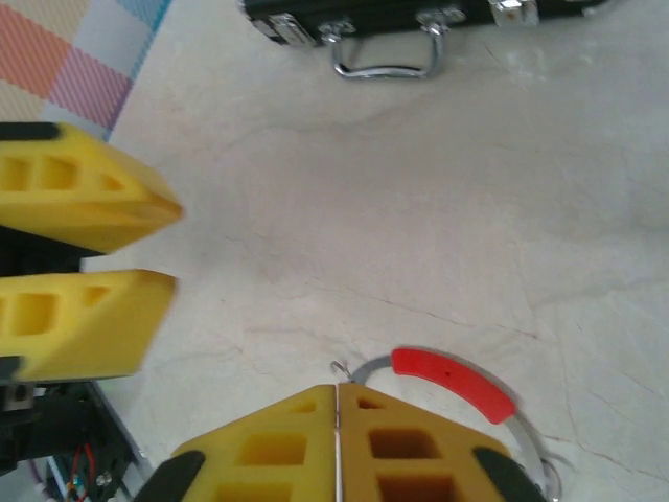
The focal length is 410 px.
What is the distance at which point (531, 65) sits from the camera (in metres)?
0.273

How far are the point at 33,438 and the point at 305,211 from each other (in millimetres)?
352

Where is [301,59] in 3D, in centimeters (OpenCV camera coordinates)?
(-2.8, -19.1, 40.5)

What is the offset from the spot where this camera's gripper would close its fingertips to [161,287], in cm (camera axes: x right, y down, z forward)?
(-4.6, -2.6, 1.6)

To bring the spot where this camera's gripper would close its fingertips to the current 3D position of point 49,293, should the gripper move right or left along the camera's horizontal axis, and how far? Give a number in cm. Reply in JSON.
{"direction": "left", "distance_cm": 7.3}

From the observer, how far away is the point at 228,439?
6.8cm

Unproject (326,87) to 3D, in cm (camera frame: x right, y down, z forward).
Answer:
(-0.3, -15.2, 37.6)

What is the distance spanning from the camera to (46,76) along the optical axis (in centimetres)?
57.6

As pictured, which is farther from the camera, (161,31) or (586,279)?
(161,31)

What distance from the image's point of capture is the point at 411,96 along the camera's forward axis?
32.1cm

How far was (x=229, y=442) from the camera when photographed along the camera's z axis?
0.067 meters

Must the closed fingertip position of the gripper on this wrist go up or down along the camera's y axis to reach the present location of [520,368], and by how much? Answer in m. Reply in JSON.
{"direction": "down", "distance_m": 0.032}

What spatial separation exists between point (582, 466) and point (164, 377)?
0.360 meters

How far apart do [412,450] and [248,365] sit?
299 millimetres

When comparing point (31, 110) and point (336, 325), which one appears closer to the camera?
point (336, 325)

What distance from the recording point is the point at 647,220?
218 mm

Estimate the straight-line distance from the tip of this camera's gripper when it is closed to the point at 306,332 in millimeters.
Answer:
237

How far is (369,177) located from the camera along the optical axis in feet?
1.072

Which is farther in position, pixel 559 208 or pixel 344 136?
pixel 344 136

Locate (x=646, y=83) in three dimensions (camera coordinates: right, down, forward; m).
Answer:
(0.181, -0.097, 0.233)

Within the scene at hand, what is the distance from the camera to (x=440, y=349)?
0.869 ft

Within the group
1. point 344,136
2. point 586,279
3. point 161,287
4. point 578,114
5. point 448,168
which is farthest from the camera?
point 344,136

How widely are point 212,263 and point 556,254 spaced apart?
0.303 metres

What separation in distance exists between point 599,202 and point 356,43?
243mm

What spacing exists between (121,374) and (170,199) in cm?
5.2

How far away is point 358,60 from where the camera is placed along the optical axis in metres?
0.360

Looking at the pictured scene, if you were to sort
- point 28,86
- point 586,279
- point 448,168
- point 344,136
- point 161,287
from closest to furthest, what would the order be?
point 161,287 < point 586,279 < point 448,168 < point 344,136 < point 28,86
